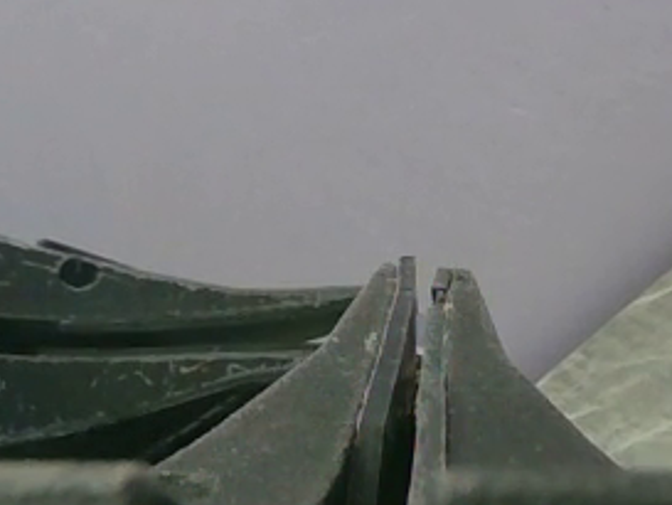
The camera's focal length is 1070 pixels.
Prompt: what is distance between the surface at (316, 43) and the surface at (220, 294)
Tell me briefly.
Response: Looks like 430 millimeters.

Prompt: how far away is the surface at (240, 87) from the camera in this shot
Tell me briefly.
Response: The depth is 667 millimeters.

Prompt: Tell me the distance from the viewpoint to the surface at (370, 427). Tell me briefly.
Response: It's 91 millimeters away.

Prompt: Quick check: how far is the surface at (16, 218) from the surface at (254, 151)? Tell me briefly.
Response: Roughly 145 millimeters.

Prompt: What's the distance to the surface at (254, 151) from the camera position? Tell me briefly.
Response: Close to 684 millimeters.

Prompt: In three-dimensional space, how far apart are the surface at (240, 87) and the surface at (370, 427)? Tell me briefly.
Response: 591 millimeters

